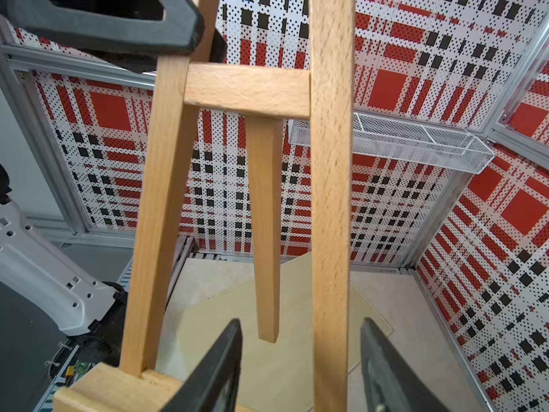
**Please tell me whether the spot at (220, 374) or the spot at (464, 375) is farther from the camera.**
spot at (464, 375)

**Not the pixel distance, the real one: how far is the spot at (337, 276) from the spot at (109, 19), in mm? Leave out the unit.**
144

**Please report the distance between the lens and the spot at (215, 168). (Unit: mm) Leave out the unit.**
608

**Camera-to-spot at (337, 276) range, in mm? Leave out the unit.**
93

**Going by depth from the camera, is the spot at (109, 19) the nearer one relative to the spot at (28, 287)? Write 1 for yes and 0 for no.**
1

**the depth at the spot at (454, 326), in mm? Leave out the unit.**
606

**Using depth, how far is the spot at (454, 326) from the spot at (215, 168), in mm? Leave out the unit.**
773

